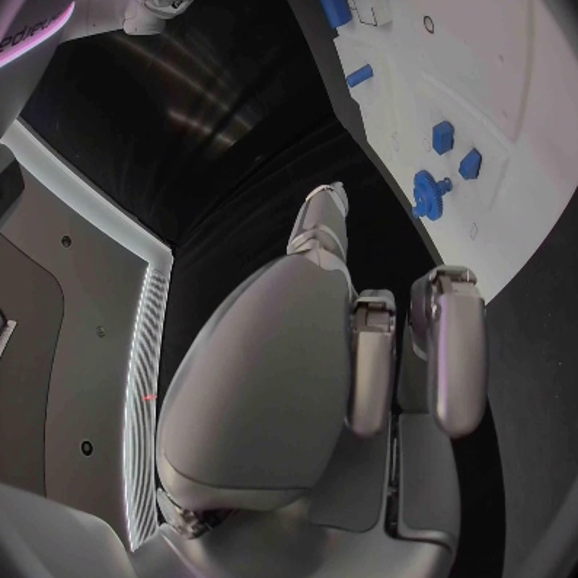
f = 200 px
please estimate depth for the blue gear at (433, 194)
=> about 0.20 m
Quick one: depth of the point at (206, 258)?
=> about 1.37 m
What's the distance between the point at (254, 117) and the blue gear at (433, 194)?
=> about 1.23 m
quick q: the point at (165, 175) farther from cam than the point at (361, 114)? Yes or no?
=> yes
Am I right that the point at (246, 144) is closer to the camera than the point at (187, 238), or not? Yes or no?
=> yes
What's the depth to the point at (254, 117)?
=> about 1.05 m
